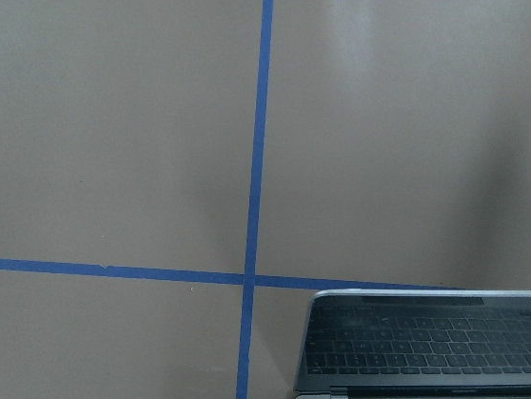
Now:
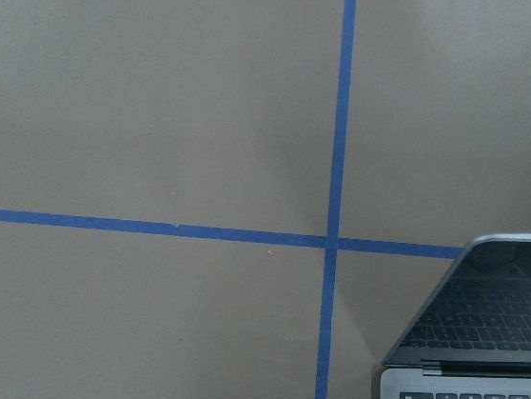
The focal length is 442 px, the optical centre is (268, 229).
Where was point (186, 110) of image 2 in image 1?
[114, 160]
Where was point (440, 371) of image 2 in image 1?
[346, 396]
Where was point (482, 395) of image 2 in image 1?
out of view
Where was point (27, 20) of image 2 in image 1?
out of view
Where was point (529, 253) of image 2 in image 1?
[363, 302]
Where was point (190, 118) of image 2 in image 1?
[118, 167]
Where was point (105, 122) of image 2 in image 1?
[38, 171]
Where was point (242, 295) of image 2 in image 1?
[166, 331]
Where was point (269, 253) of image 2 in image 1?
[192, 291]
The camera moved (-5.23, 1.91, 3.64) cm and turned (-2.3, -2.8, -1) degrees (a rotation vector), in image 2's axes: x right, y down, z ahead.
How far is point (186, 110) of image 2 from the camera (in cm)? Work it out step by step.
In image 1: (114, 160)
Lens distortion: small
Without the rotation = (114, 160) rotated by (2.3, 2.8, 1) degrees = (138, 140)
Parallax in x = 138 - 186 = -48 px
Pixels from centre = 138 - 268 = -130 px
Depth = (focal length * move right - pixels from centre * move ahead) / parallax = (442 * (-5.23) - (-130) * 3.64) / (-48) = (-2311.66 - (-473.2)) / (-48) = -1838.46 / (-48) = 38.3 cm
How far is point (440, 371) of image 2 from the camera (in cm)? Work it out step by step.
In image 1: (346, 396)
Lens distortion: small
Without the rotation = (346, 396) rotated by (2.3, 2.8, 1) degrees = (364, 379)
Parallax in x = 364 - 440 = -76 px
Pixels from centre = 364 - 268 = 96 px
Depth = (focal length * move right - pixels from centre * move ahead) / parallax = (442 * (-5.23) - 96 * 3.64) / (-76) = (-2311.66 - 349.44) / (-76) = -2661.1 / (-76) = 35.0 cm
